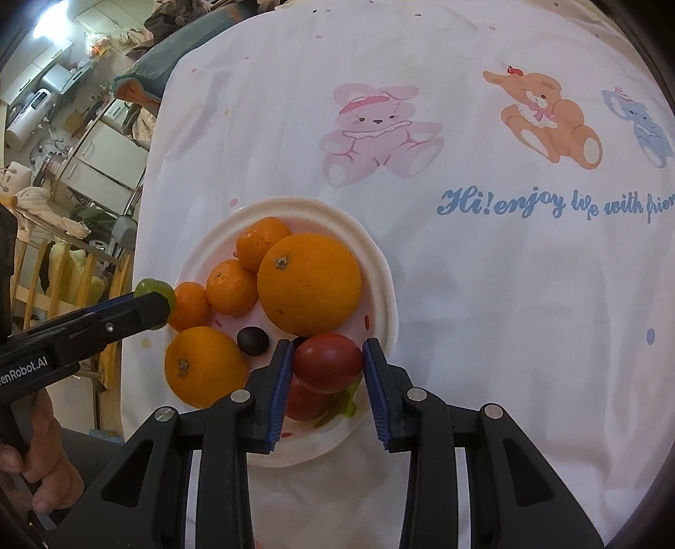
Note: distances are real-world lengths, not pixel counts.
Please determine how far apart the point at x=284, y=335 and the point at x=381, y=91 are. Round it.
25cm
Need the closer of the point at x=519, y=153 and the point at x=176, y=179 to the camera.
the point at x=519, y=153
From this vantage point, how far off is the point at x=381, y=91? Round it.
21cm
Which has the larger distance to the camera, the point at x=118, y=171 or the point at x=465, y=340?
the point at x=118, y=171
Let me know the depth of the point at x=284, y=335. Round it.
18cm
The point at x=184, y=291 is less than 9cm from camera, true? True or false?
false
What distance separates the point at x=519, y=153 from the point at x=176, y=179? Round it.
37cm
